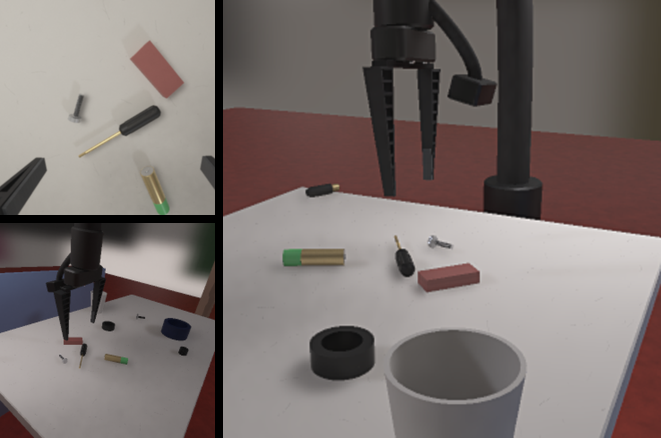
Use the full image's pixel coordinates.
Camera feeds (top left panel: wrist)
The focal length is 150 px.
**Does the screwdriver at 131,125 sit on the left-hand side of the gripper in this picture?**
no

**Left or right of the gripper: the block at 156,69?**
right

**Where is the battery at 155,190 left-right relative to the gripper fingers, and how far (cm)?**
right 4.1

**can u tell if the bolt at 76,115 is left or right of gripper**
left

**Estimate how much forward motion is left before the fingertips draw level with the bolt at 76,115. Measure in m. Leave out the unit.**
0.071

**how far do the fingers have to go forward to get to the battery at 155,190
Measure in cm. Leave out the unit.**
6.3

